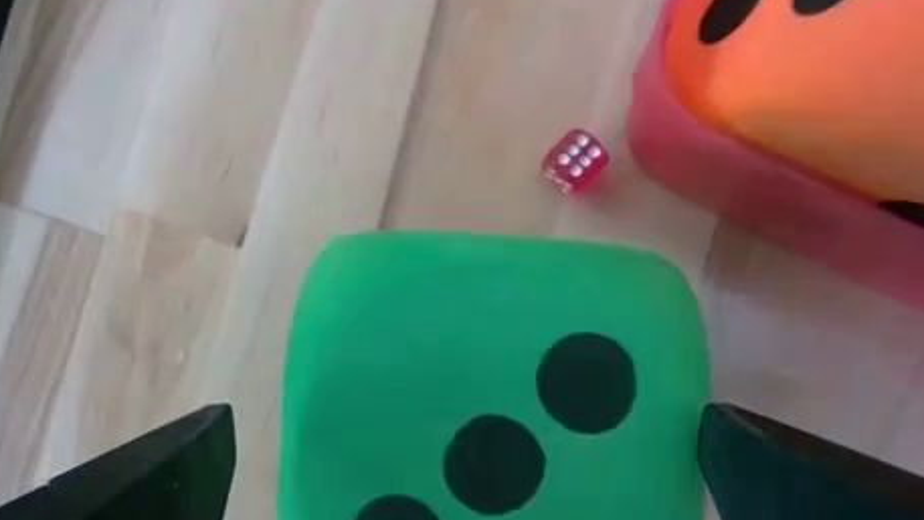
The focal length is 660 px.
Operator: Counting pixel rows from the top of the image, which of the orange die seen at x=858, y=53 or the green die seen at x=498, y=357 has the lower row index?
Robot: The orange die
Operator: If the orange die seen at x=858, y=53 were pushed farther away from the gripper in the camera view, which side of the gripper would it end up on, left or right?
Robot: Right
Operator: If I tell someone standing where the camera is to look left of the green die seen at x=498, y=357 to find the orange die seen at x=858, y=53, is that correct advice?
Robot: No
